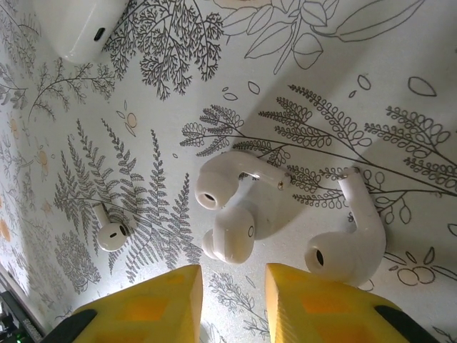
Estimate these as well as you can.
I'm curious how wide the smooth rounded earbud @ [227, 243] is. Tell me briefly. It measures about 1.5 cm.
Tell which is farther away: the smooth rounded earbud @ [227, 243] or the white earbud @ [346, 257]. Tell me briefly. The smooth rounded earbud, it's more distant.
